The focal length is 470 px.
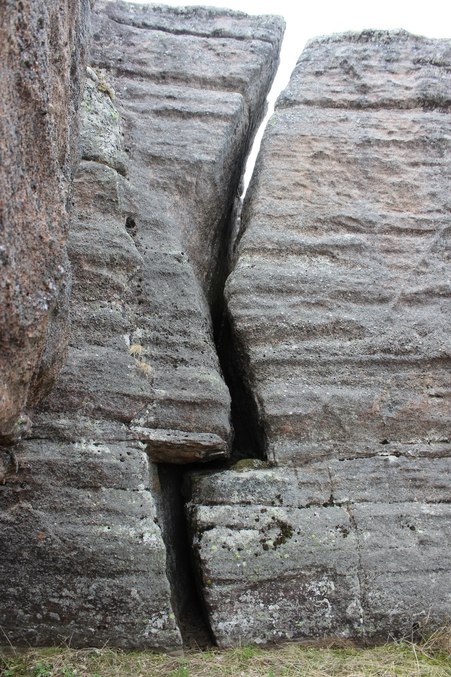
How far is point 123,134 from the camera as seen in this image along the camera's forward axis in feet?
16.5

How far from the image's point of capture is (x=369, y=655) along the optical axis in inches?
128

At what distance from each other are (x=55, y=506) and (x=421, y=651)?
2.78 meters

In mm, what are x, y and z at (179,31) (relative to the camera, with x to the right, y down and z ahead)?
(-574, -3798, 5848)

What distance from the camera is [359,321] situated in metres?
4.29

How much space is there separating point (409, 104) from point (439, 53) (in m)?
0.91

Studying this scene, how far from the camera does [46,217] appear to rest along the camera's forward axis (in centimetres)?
248

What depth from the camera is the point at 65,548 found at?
339 centimetres

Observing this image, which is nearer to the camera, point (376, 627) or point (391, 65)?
point (376, 627)

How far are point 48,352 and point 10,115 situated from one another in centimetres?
148

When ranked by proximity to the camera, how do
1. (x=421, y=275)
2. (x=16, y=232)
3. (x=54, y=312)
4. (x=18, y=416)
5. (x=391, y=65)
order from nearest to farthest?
1. (x=16, y=232)
2. (x=18, y=416)
3. (x=54, y=312)
4. (x=421, y=275)
5. (x=391, y=65)

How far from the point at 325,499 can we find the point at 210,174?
3.37 metres

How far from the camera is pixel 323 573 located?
3.49m

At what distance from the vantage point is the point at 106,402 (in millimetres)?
3799

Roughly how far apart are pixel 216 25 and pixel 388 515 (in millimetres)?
5986

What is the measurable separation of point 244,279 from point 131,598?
275 centimetres

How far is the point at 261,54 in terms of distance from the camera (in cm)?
587

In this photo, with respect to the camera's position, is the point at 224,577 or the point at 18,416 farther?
the point at 224,577

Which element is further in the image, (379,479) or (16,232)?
(379,479)

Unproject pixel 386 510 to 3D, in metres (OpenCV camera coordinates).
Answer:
(1.26, 1.35, 3.71)

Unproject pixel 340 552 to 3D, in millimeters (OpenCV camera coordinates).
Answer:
(866, 1606, 3543)

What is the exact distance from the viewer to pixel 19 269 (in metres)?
2.20

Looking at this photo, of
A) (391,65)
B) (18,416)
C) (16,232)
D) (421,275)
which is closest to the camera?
(16,232)
